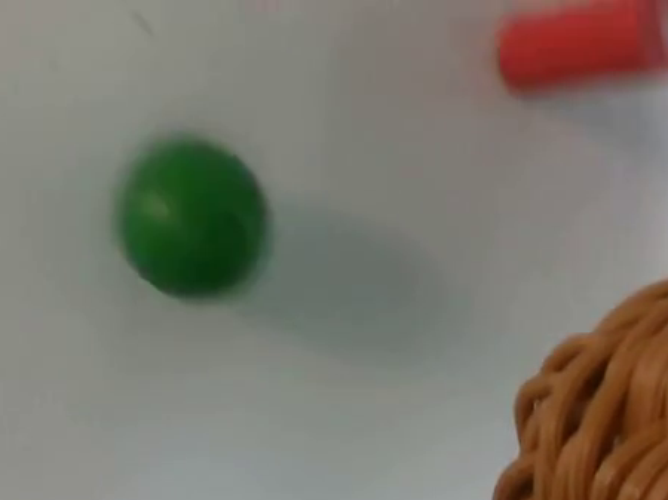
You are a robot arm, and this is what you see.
If the red cylinder at pixel [590, 42] slid sideways at a constant speed, which way, right or left, would get it out of the photo sooner? -> Right
In top-left-origin pixel coordinates, is the y of the red cylinder at pixel [590, 42] minus the y of the smooth green ball positive or negative? -> Negative
Pushing the smooth green ball from its left side in the image, would it travel toward the middle or the edge of the photo? -> The middle
Someone named the side of the smooth green ball that the red cylinder at pixel [590, 42] is on and got it wrong. Which side did they name, right or left? -> Left
